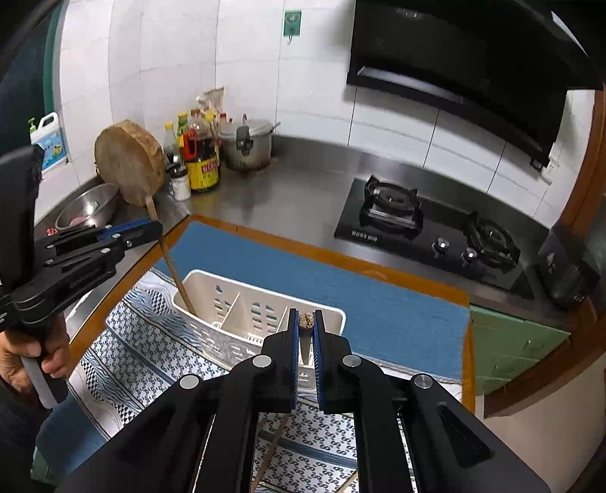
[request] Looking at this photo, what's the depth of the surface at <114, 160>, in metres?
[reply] around 0.552 m
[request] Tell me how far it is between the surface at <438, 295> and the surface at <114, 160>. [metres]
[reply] around 1.040 m
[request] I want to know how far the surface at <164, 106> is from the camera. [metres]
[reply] around 0.628 m
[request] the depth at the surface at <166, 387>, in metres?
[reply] around 0.281 m
